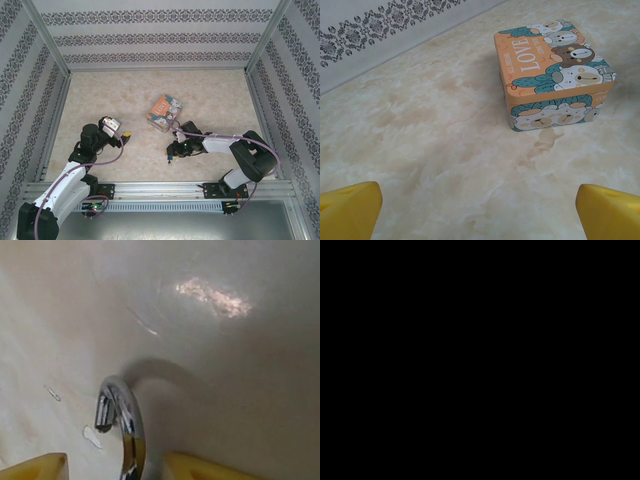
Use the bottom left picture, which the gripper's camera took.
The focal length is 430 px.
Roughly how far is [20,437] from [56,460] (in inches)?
2.29

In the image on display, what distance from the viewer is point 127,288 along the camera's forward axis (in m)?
0.085

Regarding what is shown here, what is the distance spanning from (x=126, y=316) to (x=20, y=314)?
0.132 feet

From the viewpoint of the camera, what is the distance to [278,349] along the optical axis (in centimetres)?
7.0

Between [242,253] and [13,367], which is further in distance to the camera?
[13,367]

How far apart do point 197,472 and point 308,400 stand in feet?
0.086

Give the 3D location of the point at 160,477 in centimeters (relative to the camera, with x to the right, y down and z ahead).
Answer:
(0.0, 2.6, 9.9)

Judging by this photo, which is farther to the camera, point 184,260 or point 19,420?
point 19,420

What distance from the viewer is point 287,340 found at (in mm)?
68

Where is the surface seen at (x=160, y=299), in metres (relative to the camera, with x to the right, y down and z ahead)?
(0.000, -0.011, 0.081)

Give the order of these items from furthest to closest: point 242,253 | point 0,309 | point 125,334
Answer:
point 0,309, point 125,334, point 242,253

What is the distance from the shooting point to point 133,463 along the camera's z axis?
85 mm

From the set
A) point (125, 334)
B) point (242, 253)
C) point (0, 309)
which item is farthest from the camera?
point (0, 309)

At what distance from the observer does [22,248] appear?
0.336 ft

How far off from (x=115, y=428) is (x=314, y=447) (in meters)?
0.047

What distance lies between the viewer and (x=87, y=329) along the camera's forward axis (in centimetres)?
9.8

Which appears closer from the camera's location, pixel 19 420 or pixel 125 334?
pixel 125 334

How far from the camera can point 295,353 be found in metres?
0.068

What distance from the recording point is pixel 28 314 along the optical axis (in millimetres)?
111

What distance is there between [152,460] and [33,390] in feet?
0.143

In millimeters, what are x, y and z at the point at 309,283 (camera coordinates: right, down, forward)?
(21, -11, 63)

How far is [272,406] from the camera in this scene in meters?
0.074
